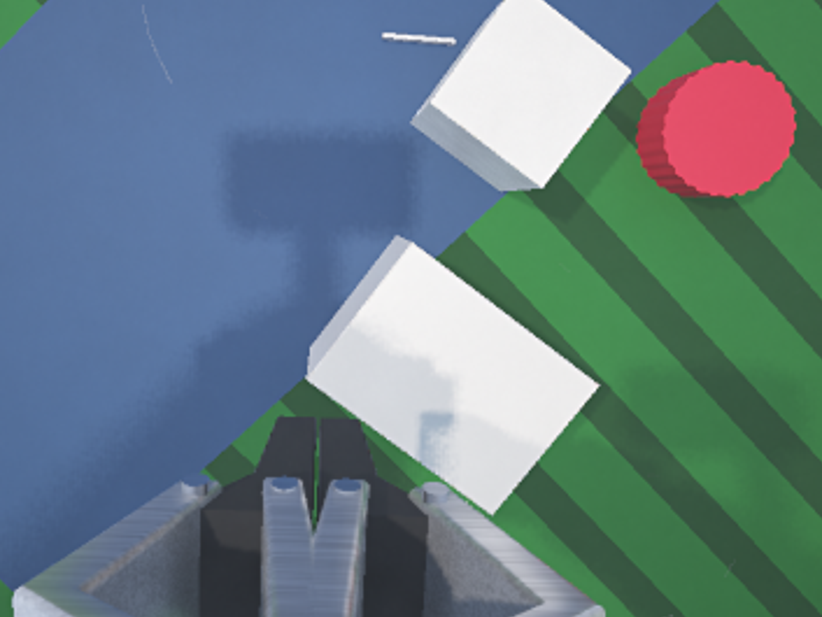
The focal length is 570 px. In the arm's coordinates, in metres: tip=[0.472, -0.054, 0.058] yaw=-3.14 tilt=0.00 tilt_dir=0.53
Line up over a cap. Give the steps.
Cap: pixel (716, 131)
Spot straight below the gripper: (321, 364)
Error right in the image: about 0.165 m
Error up in the image: about 0.100 m
Image right, in the arm's axes = (cos(yaw), sin(yaw)) = (cos(-3.14), sin(-3.14)) = (-1.000, -0.002)
Image up, in the arm's axes = (-sin(yaw), cos(yaw)) = (0.002, -1.000)
Move = error right * image right + error up * image up = 0.165 * (-1.000, -0.002) + 0.100 * (0.002, -1.000) = (-0.165, -0.100) m
Goal = tip + move = (0.472, -0.054) + (-0.165, -0.100) = (0.307, -0.154) m
Length of the move = sqrt((-0.165)^2 + (-0.100)^2) = 0.193 m
Already lined up (within 0.02 m)? 0.193 >= 0.02, so no
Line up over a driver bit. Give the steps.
Driver bit: pixel (417, 38)
Spot straight below the gripper: (321, 364)
Error right in the image: about 0.037 m
Error up in the image: about 0.139 m
Image right, in the arm's axes = (cos(yaw), sin(yaw)) = (cos(-3.14), sin(-3.14)) = (-1.000, -0.002)
Image up, in the arm's axes = (-sin(yaw), cos(yaw)) = (0.002, -1.000)
Move = error right * image right + error up * image up = 0.037 * (-1.000, -0.002) + 0.139 * (0.002, -1.000) = (-0.037, -0.139) m
Goal = tip + move = (0.472, -0.054) + (-0.037, -0.139) = (0.435, -0.193) m
Length of the move = sqrt((-0.037)^2 + (-0.139)^2) = 0.144 m
Already lined up (within 0.02 m)? 0.144 >= 0.02, so no
